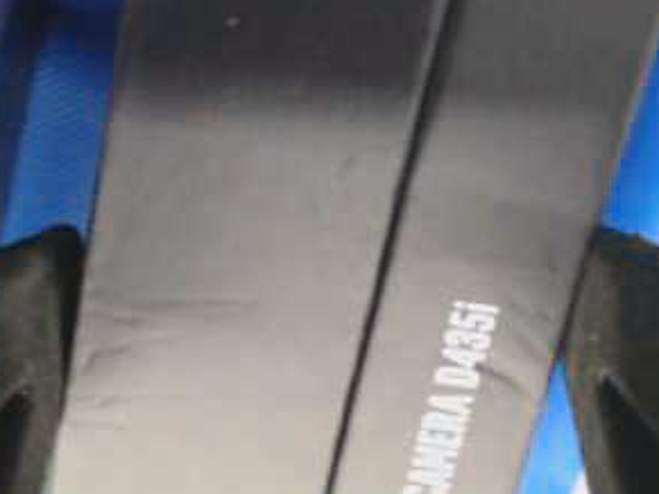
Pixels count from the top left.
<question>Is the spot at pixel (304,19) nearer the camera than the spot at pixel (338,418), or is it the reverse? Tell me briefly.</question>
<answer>The spot at pixel (304,19), it seems.</answer>
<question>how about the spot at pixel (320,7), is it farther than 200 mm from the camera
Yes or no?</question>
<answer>no</answer>
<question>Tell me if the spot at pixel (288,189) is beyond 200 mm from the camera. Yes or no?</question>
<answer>no</answer>
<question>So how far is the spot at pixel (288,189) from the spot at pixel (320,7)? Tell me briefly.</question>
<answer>Just about 18 mm.</answer>
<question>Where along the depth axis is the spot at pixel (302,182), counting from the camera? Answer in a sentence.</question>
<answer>That's 137 mm.</answer>
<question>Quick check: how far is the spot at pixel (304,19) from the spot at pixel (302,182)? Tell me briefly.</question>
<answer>Looks like 16 mm.</answer>
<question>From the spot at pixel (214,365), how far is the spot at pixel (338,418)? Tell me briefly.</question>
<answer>approx 14 mm</answer>
